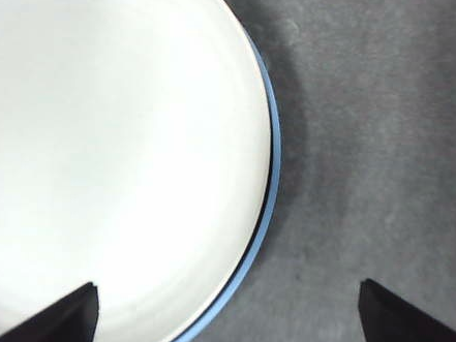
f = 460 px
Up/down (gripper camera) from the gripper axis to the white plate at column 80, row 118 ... up
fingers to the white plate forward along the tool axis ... 129 mm
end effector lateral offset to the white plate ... left: 75 mm
